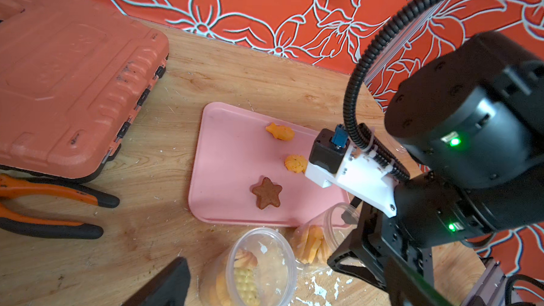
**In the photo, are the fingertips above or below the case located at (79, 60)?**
below

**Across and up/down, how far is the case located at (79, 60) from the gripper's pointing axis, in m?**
left by 0.265, up by 0.069

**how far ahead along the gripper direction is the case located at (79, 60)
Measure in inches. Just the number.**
8.7

